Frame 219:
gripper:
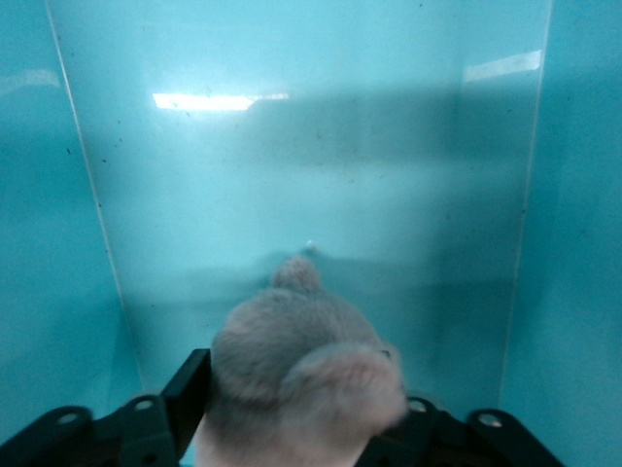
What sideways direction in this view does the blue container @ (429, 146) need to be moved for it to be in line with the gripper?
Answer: left
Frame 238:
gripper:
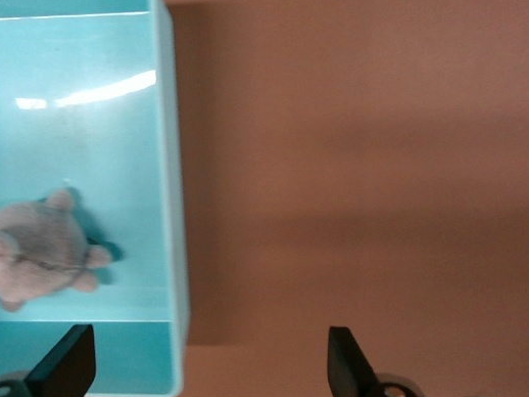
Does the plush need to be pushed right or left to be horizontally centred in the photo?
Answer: right
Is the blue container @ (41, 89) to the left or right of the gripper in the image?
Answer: left
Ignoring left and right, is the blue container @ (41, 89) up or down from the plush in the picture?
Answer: up
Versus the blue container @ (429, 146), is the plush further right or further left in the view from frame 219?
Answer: left
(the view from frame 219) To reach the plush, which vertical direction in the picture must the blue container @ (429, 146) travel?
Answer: down
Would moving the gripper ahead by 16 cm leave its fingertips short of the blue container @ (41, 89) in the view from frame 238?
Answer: Yes
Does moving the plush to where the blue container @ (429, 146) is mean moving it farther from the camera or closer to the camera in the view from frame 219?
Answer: farther
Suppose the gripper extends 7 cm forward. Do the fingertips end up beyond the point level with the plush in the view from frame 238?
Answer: No
